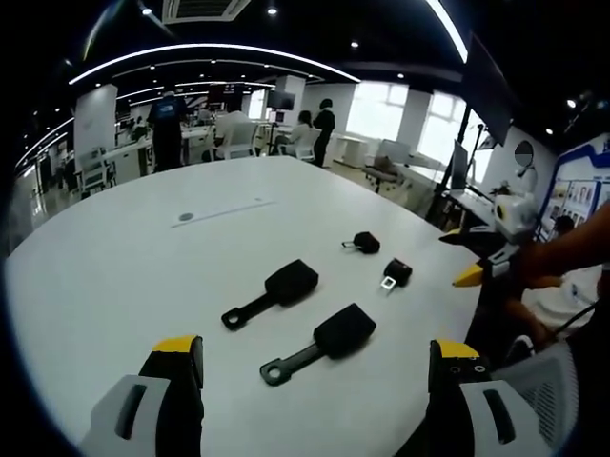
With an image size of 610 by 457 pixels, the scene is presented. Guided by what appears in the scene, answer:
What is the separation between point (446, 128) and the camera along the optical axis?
10.057 feet

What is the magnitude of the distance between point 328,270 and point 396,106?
5.149m

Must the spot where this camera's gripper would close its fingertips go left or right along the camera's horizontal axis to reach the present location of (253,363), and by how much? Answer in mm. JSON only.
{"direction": "left", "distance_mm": 77}

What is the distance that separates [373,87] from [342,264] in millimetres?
5694

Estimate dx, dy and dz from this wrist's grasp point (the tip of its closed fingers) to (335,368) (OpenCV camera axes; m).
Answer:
(0.022, 0.096, 0.101)

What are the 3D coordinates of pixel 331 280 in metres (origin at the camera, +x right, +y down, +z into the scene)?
(0.030, 0.062, 0.349)

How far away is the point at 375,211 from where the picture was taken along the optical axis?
63.8 centimetres

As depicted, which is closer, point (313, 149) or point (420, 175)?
point (420, 175)

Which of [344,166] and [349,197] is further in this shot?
[344,166]

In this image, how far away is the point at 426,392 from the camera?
18.7 cm

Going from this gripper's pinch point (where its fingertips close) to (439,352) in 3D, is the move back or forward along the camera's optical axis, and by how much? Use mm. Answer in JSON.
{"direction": "back", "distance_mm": 34}

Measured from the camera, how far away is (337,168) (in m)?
4.136

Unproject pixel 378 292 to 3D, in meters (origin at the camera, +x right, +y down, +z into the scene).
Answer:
(0.115, 0.085, 0.340)

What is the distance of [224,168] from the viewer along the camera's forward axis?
81.9cm

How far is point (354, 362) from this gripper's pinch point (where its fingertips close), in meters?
0.153

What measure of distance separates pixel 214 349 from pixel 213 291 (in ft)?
0.330

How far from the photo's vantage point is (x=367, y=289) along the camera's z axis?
342 mm

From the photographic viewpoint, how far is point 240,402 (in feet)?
0.526

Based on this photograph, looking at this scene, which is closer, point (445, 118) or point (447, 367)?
point (447, 367)

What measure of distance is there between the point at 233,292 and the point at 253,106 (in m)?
6.927

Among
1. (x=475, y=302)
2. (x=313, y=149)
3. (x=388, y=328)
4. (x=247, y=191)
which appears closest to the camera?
(x=388, y=328)

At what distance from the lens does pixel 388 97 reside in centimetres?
376.7

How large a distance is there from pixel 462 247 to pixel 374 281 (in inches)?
17.67

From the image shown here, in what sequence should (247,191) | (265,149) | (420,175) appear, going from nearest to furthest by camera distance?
(247,191) → (420,175) → (265,149)

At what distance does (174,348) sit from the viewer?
0.073 m

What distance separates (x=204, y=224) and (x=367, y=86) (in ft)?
19.028

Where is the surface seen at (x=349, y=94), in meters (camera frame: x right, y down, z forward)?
(0.991, -4.270, 4.487)
